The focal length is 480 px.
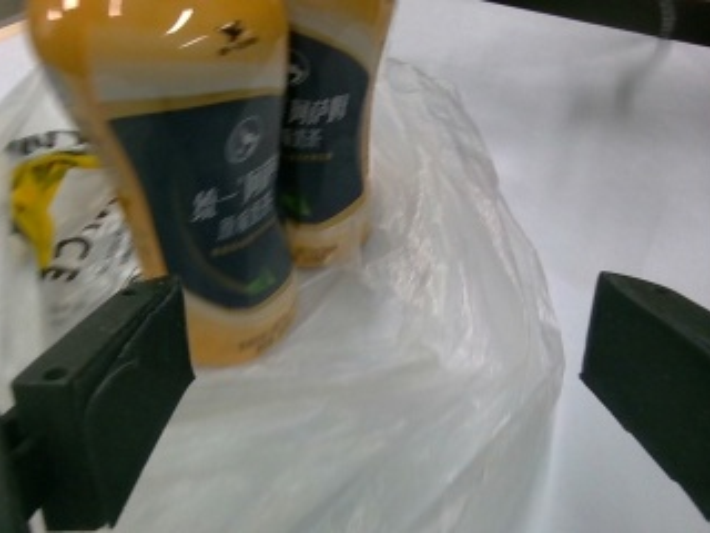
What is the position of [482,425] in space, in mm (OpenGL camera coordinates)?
(48, -60, -184)

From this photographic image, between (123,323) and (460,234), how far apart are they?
7.89 inches

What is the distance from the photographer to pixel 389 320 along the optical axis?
8.38 inches

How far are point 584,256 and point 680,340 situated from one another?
0.604ft

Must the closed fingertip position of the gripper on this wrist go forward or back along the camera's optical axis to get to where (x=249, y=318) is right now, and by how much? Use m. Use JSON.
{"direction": "forward", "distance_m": 0.056}

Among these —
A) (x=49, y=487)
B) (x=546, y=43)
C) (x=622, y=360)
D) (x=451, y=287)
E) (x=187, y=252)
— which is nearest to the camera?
(x=49, y=487)

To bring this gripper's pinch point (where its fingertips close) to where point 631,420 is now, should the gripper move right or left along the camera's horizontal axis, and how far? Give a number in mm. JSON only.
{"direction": "right", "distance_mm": 43}

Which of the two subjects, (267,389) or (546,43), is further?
(546,43)

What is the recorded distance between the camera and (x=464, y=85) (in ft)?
1.16

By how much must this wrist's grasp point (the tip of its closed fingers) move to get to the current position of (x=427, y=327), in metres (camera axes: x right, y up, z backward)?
(0.025, -0.019, -0.098)

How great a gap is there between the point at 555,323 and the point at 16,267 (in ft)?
0.80

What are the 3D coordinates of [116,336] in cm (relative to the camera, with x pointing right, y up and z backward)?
(-3.7, -1.1, -7.2)

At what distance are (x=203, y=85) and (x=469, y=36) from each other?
36.4 centimetres

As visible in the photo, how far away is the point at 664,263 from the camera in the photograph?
9.64 inches

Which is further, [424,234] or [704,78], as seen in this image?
[704,78]

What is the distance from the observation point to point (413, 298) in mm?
222

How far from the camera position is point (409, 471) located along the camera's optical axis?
0.17 meters

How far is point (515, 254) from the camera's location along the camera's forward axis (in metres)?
0.24

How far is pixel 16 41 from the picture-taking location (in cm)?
36.0

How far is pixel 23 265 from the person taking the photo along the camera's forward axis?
0.688 ft

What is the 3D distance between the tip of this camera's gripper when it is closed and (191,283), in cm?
6.7

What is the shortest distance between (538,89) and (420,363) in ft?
0.84

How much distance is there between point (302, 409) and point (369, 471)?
3.3 cm

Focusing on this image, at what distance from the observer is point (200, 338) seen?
0.17 metres

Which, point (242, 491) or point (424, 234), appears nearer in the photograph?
point (242, 491)

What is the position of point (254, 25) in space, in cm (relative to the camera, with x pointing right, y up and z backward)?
(-2.3, 5.5, -10.9)

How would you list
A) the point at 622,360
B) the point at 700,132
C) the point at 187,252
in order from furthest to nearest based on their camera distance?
1. the point at 700,132
2. the point at 187,252
3. the point at 622,360
